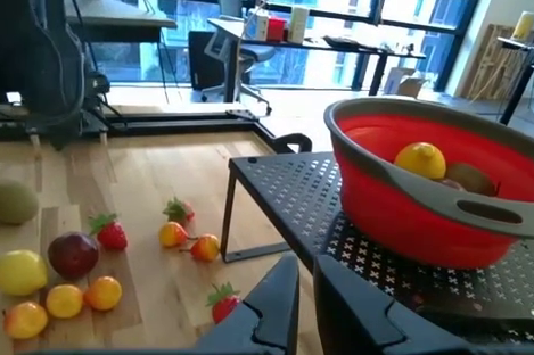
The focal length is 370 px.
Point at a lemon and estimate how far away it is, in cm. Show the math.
Location: (419, 158)
Endpoints: (401, 151), (445, 166)
Span in pixels = √((445 - 401)² + (166 - 151)²) = 46 px
Actual span ≈ 3.7 cm
Distance = focal length × actual span / span in pixels = 370 × 3.7 / 46 = 29.8 cm
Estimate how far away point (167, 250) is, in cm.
44.9
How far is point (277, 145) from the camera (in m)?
0.74
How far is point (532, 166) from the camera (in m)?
0.31
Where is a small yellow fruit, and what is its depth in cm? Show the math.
Location: (65, 297)
Endpoints: (64, 285), (64, 318)
Span in pixels = 318 - 285 = 33 px
Actual span ≈ 3.0 cm
Distance = focal length × actual span / span in pixels = 370 × 3.0 / 33 = 33.6 cm
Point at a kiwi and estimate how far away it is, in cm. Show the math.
Location: (7, 199)
Endpoints: (6, 179), (6, 223)
Span in pixels = 223 - 179 = 44 px
Actual span ≈ 5.3 cm
Distance = focal length × actual span / span in pixels = 370 × 5.3 / 44 = 44.6 cm
